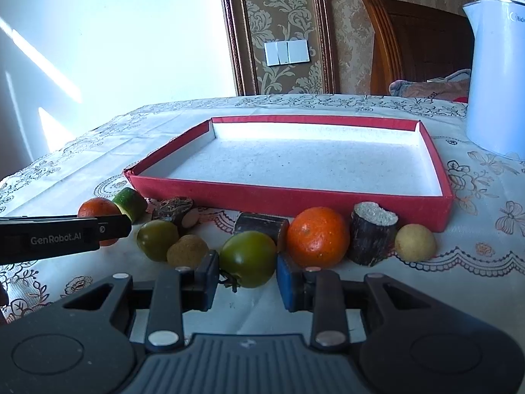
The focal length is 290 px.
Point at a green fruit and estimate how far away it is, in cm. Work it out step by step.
Pixel: (248, 256)
Endpoints: (228, 239), (271, 275)
Size in pixels = √((271 − 228)² + (275 − 239)²) = 56 px
Physical size ≈ 2.8 cm
Depth = focal length × physical size / size in pixels = 290 × 2.8 / 56 = 14.5 cm
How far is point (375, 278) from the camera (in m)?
0.082
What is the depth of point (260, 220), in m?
0.199
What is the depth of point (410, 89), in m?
0.962
